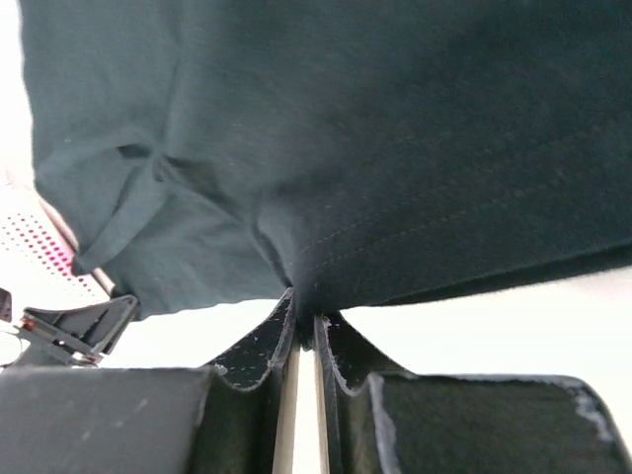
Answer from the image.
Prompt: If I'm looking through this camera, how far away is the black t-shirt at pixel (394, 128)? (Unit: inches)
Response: 4.8 in

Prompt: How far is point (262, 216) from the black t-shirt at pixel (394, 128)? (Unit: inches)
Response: 3.5 in

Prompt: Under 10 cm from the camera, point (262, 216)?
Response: no

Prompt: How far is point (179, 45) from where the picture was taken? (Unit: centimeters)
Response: 16.4 cm

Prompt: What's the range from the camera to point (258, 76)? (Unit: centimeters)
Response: 14.4 cm

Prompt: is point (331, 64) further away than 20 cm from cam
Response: no

